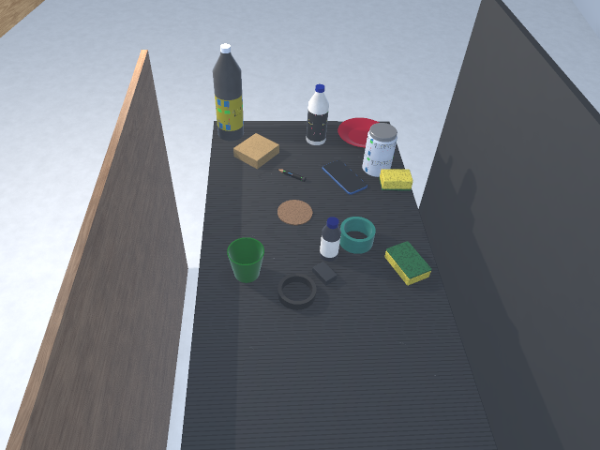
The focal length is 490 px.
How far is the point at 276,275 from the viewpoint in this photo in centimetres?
126.6

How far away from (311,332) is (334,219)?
28.2 cm

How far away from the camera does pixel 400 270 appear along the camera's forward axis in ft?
4.156

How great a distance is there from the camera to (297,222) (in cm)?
139.6

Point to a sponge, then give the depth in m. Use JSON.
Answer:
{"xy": [396, 179], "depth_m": 1.493}

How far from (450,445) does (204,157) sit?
2.261m

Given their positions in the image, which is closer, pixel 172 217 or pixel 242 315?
pixel 242 315

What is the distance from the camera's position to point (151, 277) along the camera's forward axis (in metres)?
1.549

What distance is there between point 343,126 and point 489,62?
503mm

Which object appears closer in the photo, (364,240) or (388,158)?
(364,240)

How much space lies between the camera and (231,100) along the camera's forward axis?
1546mm

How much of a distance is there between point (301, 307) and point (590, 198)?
0.666 m

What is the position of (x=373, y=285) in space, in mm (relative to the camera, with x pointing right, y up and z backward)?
(187, -154, -1257)

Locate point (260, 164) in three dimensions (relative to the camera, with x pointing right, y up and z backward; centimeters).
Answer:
(-12.6, 19.1, -155.8)

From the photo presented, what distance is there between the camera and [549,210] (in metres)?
1.157

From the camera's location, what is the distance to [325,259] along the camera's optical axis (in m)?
1.302

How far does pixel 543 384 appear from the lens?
1194 mm

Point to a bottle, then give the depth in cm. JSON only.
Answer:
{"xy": [317, 117], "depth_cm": 158.1}

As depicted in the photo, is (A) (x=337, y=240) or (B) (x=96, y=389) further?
(A) (x=337, y=240)
